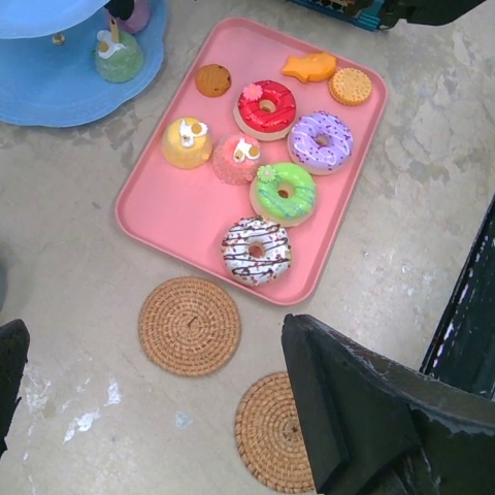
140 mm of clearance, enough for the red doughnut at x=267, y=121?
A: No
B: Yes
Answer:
B
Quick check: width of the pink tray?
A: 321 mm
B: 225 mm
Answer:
B
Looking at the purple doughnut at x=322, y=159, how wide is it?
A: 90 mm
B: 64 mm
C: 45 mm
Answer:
B
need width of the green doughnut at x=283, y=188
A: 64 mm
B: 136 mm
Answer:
A
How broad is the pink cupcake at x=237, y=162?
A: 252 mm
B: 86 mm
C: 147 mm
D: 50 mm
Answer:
D
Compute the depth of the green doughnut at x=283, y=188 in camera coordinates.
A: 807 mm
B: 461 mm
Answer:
B
